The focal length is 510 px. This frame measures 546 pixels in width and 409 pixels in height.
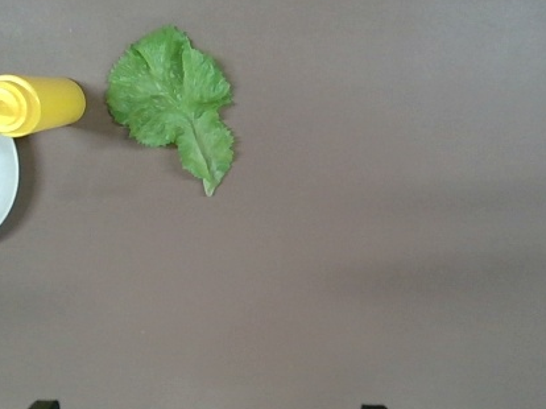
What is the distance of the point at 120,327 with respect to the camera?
1.911 feet

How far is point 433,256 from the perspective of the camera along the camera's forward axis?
0.59 m

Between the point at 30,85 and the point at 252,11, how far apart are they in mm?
230

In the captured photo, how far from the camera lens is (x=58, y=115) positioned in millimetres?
449

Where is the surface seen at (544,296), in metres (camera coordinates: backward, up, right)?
(-0.605, -0.108, 0.317)

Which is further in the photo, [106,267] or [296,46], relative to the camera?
[106,267]

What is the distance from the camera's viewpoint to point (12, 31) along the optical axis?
504mm

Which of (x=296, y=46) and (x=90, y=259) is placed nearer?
(x=296, y=46)

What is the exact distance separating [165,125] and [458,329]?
1.345 feet

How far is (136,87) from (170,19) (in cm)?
7.6

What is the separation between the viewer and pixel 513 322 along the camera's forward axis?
611mm

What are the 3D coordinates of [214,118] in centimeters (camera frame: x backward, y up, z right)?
(-52.6, 8.8, -6.1)

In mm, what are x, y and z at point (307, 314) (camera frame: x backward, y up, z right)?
(-592, -129, 40)

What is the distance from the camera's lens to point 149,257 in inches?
22.28

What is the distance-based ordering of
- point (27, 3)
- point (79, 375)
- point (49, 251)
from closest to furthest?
1. point (27, 3)
2. point (49, 251)
3. point (79, 375)

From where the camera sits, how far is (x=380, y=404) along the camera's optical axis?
626 millimetres

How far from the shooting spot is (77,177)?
54.1 cm

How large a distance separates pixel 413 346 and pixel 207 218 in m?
0.29

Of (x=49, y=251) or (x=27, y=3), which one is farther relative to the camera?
(x=49, y=251)

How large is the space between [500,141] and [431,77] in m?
0.10

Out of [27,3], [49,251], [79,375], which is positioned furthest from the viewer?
[79,375]

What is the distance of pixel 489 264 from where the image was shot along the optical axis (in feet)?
1.94

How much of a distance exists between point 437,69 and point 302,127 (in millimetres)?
149
